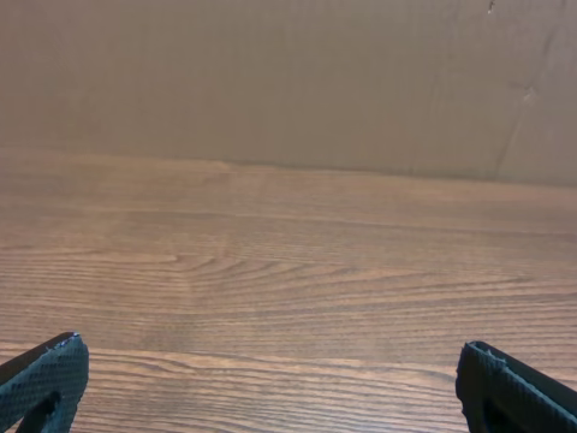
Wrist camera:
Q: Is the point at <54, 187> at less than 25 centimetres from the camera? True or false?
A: False
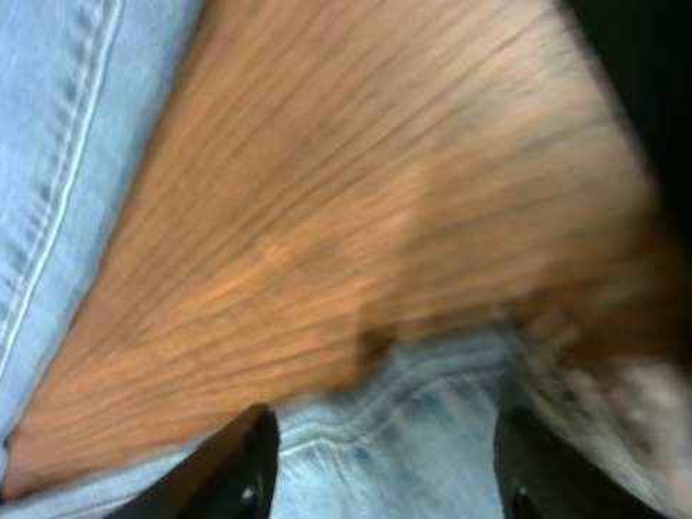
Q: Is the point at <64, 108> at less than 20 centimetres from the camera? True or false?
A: True
